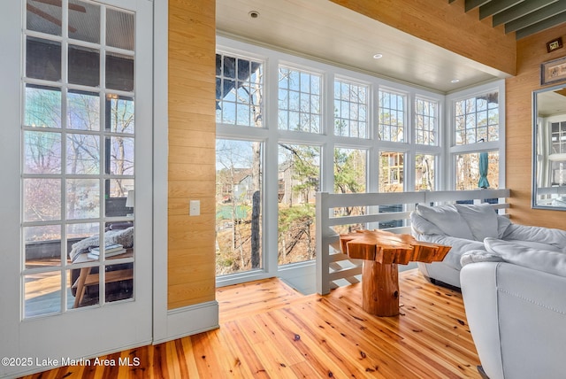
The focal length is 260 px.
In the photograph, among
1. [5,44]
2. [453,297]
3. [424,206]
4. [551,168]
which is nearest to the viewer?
[5,44]

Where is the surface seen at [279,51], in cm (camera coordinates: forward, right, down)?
(333, -4, -174)

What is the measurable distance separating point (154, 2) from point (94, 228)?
160 centimetres

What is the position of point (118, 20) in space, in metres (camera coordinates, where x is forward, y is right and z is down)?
(1.76, -1.11, -1.13)

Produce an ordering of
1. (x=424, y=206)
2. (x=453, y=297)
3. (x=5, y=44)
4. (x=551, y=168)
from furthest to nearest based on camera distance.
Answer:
(x=551, y=168) → (x=424, y=206) → (x=453, y=297) → (x=5, y=44)

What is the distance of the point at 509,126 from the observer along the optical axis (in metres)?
4.08

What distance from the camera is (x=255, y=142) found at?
328 cm

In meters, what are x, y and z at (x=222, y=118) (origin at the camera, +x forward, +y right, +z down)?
(3.07, -0.71, -0.83)

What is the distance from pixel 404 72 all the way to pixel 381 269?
328 centimetres

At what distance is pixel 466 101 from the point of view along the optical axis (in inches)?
187

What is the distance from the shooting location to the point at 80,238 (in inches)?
66.4

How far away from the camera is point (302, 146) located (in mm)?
3611

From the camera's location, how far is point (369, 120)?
4160 millimetres

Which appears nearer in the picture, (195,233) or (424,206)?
(195,233)

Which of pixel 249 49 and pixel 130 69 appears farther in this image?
pixel 249 49

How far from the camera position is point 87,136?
1695 millimetres

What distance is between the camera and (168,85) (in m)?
1.87

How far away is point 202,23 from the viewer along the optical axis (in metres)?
1.99

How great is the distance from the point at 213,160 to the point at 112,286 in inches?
43.1

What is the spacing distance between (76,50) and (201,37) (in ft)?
2.64

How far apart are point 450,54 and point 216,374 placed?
13.2 feet

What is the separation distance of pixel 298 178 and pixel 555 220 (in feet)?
11.6
